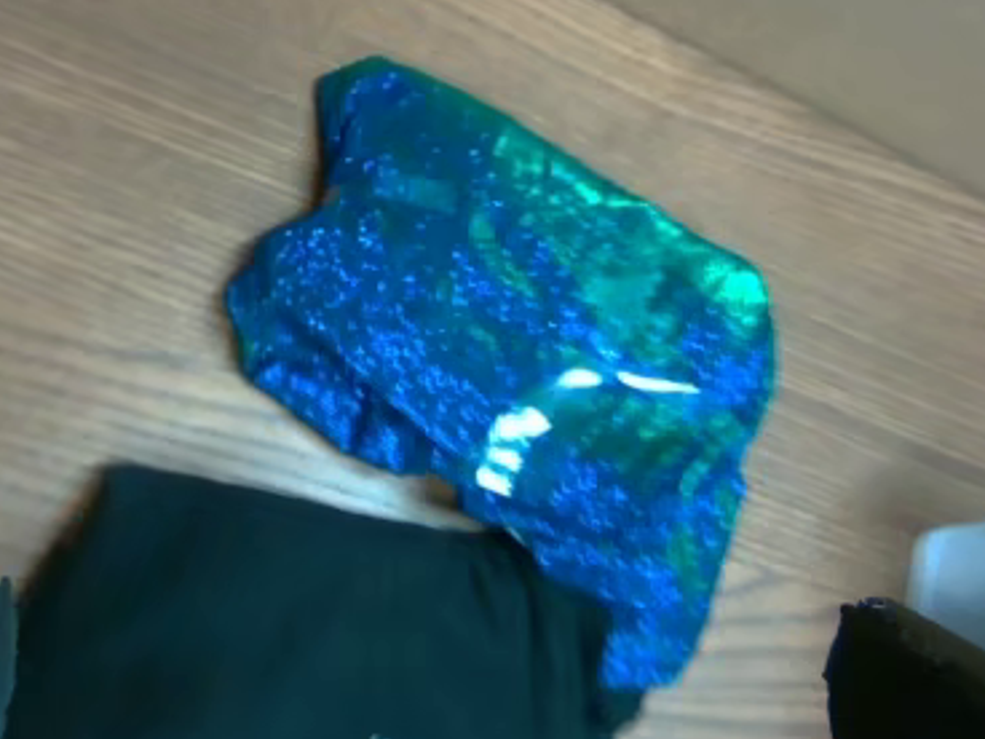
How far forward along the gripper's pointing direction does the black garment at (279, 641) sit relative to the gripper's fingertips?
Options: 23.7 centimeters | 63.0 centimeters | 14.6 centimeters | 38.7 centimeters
14.6 centimeters

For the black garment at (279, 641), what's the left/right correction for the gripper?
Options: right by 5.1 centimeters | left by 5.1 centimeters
left by 5.1 centimeters

